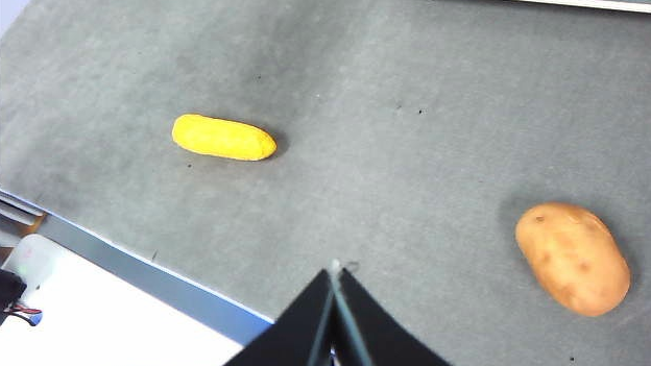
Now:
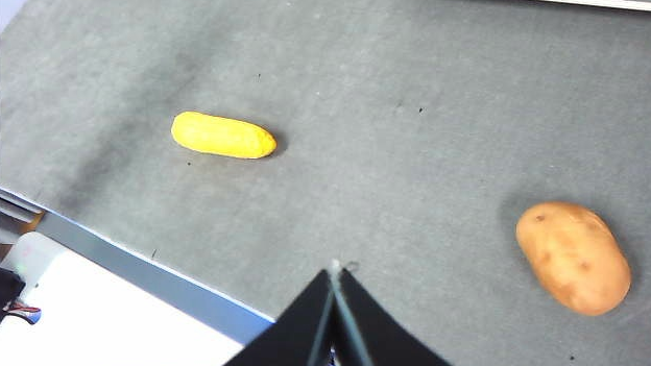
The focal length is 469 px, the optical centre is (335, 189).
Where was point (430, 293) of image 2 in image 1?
[430, 294]
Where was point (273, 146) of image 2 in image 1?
[273, 148]
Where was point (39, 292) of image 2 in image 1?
[40, 294]
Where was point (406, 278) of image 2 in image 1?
[406, 280]
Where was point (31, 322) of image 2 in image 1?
[32, 323]
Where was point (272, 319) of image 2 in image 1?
[272, 320]
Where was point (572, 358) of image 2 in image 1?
[572, 358]
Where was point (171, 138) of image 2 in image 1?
[172, 140]
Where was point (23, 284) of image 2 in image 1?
[24, 285]
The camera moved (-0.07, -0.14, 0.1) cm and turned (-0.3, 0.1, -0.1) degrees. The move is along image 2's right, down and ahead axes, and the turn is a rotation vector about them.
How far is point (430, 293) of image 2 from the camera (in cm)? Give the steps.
Same point in image 1: (430, 294)
Lens distortion: small
With the camera's turn undone = (430, 294) rotated by (0.3, -0.1, 0.1) degrees = (429, 292)
Disparity in x = 429 − 430 = -1 px, too small to triangulate
Depth ≈ 41.4 cm
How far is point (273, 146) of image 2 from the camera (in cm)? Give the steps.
Same point in image 1: (273, 148)
Lens distortion: small
With the camera's turn undone = (273, 148) rotated by (0.3, -0.1, 0.1) degrees = (272, 145)
Disparity in x = 272 − 273 = -1 px, too small to triangulate
Depth ≈ 51.5 cm
